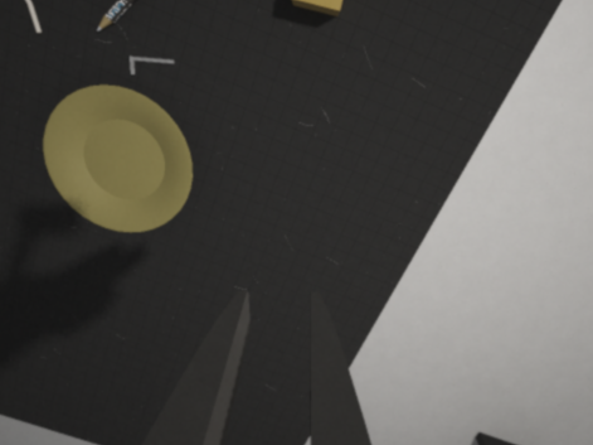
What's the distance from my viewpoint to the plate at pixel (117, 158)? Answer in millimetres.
That's 409 mm.
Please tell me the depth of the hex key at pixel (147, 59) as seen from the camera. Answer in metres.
The camera is 0.365 m from the hex key at pixel (147, 59).
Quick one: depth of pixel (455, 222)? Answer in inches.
It's roughly 52.2 in from the lens.
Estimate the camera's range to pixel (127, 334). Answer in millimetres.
Approximately 514 mm.
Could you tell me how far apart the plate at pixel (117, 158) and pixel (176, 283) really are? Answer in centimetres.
The distance is about 17.4 cm.
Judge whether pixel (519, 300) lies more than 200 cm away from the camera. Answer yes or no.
No.
